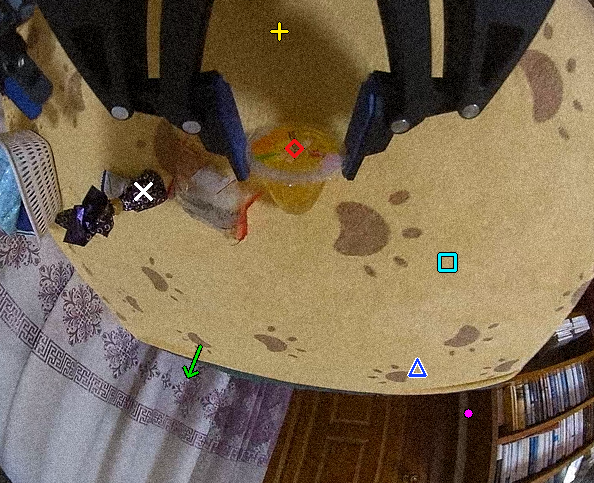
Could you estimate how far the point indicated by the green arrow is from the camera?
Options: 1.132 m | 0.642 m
0.642 m
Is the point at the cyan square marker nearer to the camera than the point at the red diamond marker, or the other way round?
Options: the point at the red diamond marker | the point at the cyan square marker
the point at the red diamond marker
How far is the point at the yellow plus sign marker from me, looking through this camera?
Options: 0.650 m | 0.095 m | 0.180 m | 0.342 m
0.095 m
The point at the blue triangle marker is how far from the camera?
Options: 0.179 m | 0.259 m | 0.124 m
0.259 m
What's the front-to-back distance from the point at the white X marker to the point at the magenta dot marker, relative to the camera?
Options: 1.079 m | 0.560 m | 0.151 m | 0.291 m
0.560 m
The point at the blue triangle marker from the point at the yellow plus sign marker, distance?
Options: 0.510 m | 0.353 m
0.353 m
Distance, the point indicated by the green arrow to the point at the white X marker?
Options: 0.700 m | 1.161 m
0.700 m
